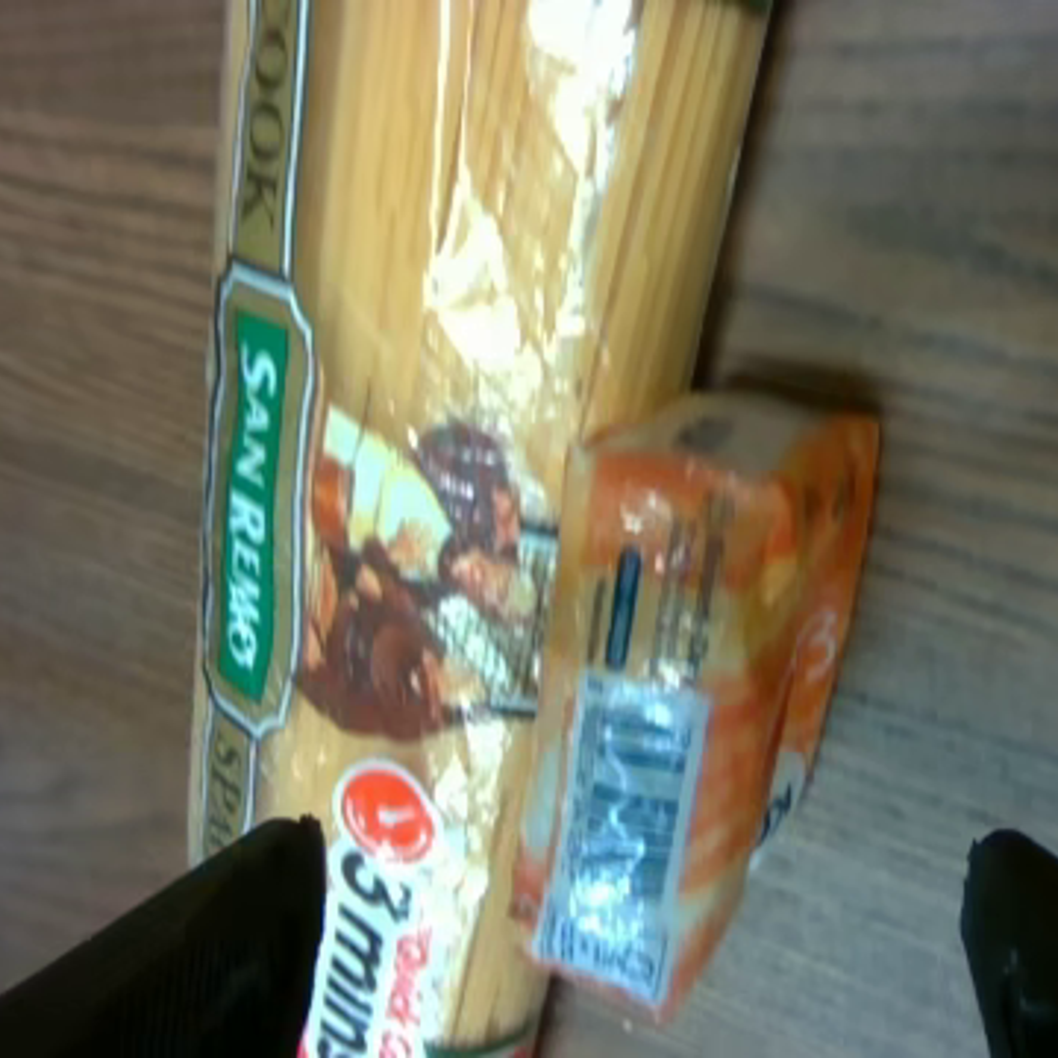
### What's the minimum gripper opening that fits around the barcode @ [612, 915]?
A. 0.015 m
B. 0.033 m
A

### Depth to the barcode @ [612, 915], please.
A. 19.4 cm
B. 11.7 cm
B

